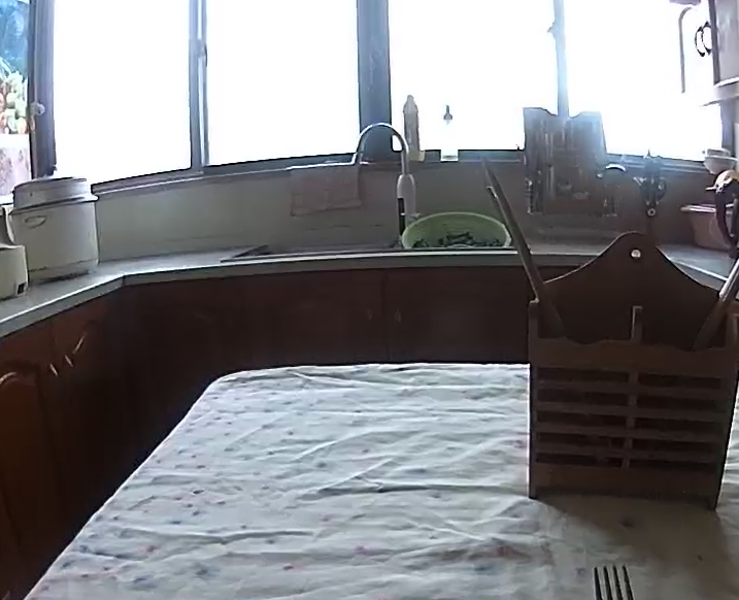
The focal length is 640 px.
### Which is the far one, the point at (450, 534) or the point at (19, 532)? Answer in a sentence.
The point at (19, 532) is the farther one.

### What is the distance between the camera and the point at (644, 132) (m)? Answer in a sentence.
I'd estimate 2.138 m.

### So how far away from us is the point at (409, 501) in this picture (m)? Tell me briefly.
Estimated at 0.426 m.

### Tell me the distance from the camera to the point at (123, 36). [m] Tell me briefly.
About 2.273 m.

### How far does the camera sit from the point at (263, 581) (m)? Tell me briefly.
0.336 m.

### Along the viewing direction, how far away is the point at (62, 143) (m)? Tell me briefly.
Estimated at 2.357 m.

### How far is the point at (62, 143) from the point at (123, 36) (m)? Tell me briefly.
Best guess: 0.492 m.

